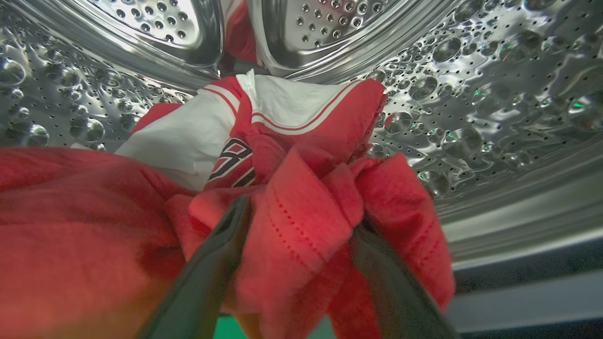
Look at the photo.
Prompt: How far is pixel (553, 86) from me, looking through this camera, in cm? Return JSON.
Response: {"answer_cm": 17.1}

